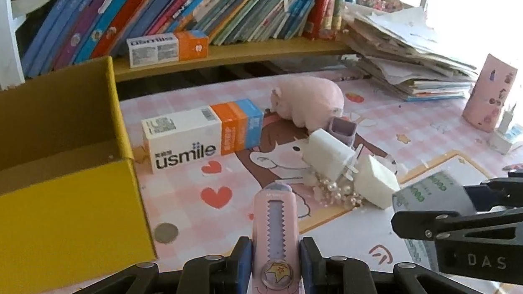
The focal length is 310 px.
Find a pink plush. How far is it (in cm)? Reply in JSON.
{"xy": [309, 101], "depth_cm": 42.4}
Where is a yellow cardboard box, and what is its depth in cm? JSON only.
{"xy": [44, 207], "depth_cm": 16.8}
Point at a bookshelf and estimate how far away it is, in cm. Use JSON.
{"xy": [265, 50], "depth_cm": 61.6}
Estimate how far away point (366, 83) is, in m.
0.655
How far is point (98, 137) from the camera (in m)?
0.374
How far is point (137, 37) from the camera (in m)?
0.499
